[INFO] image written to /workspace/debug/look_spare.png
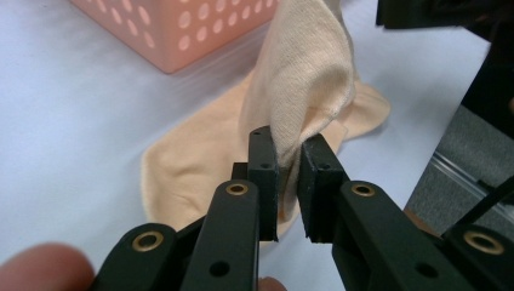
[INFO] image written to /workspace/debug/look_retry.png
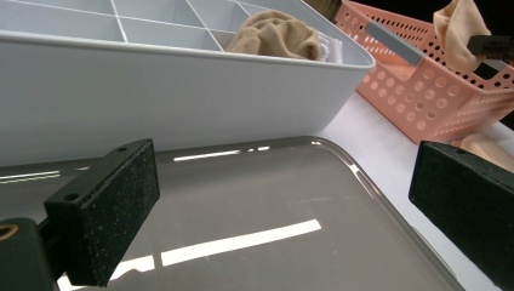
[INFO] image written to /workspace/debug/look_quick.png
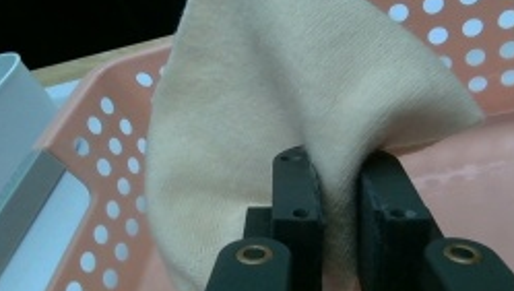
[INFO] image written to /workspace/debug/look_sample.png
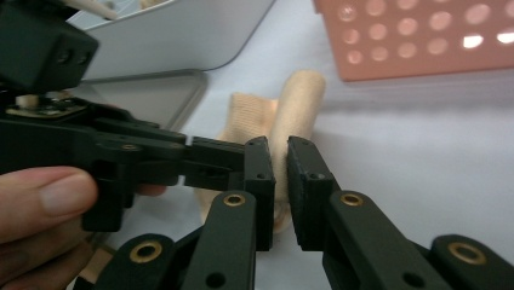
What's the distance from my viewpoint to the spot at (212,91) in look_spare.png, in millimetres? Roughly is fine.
176

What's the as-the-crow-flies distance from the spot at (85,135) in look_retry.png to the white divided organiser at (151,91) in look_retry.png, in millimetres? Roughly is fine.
40

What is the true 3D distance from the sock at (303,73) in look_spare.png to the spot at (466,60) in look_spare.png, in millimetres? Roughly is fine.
282

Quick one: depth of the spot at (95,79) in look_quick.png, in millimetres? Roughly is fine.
240

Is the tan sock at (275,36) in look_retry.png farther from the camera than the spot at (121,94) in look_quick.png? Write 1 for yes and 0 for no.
0

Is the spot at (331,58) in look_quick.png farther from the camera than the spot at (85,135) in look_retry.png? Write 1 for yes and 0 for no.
0

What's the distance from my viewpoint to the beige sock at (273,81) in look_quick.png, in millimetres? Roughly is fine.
110

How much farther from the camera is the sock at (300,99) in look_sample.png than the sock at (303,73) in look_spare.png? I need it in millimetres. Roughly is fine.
29

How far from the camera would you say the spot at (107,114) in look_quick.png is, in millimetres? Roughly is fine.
242

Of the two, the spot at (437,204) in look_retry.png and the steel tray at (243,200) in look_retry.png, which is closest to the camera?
spot at (437,204) in look_retry.png

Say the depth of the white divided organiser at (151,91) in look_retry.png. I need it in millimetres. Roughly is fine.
127

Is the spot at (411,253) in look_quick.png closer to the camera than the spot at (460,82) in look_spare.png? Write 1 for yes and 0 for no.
1

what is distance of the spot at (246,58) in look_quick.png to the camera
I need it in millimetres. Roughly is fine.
115

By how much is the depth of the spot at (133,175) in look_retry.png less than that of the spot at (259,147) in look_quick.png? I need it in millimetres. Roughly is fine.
44

